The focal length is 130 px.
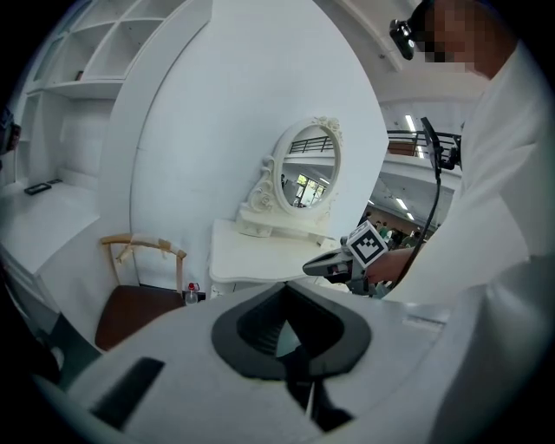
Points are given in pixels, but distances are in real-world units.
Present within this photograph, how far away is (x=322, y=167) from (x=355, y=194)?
527mm

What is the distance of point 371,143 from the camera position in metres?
1.032

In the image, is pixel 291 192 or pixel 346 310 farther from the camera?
pixel 291 192

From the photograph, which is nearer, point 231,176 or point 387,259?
point 387,259

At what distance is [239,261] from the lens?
47.8 centimetres

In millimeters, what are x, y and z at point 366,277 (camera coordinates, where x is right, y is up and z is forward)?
(197, -127, 253)

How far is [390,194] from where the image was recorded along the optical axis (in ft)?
13.408

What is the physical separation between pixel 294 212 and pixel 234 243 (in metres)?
0.488

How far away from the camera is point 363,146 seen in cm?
100.0

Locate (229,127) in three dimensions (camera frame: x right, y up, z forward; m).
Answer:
(-0.273, 0.505, 0.592)

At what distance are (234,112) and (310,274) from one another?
2.727 ft

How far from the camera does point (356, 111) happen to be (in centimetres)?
82.1

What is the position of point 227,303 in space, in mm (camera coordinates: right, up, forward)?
(-34, -53, 73)

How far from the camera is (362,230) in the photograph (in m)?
0.245

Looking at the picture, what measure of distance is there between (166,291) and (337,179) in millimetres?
1418

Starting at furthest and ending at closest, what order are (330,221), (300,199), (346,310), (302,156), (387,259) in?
(330,221)
(300,199)
(302,156)
(387,259)
(346,310)

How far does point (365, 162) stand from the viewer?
1087 millimetres

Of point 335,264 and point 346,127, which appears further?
point 346,127

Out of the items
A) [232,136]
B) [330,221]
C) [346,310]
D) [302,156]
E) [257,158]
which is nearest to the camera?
[346,310]

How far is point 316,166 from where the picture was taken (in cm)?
91.3

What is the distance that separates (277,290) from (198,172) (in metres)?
0.765

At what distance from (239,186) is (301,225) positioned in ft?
1.663

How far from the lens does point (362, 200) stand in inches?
50.81
